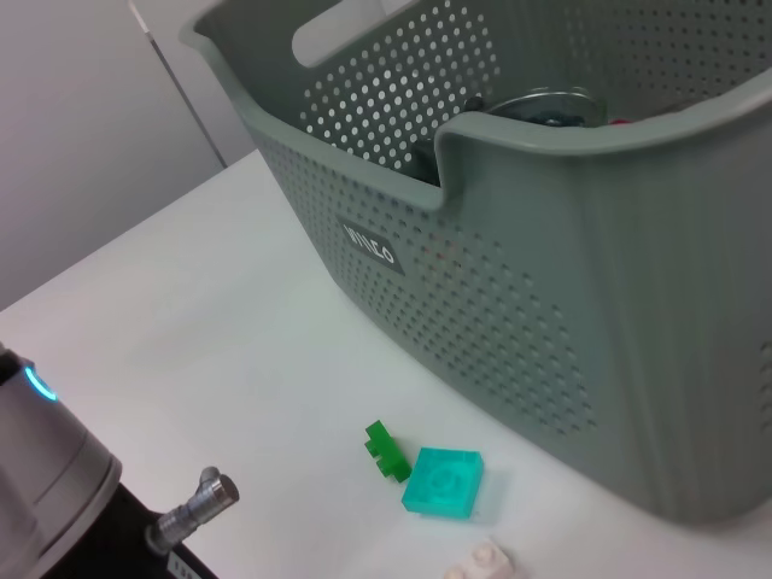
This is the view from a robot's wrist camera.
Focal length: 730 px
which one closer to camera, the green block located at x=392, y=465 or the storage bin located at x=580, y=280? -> the storage bin
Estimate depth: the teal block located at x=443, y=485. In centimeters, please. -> roughly 35.0 centimeters
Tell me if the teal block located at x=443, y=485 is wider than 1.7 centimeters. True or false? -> true
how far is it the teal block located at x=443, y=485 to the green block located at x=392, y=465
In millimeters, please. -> roughly 30 millimeters
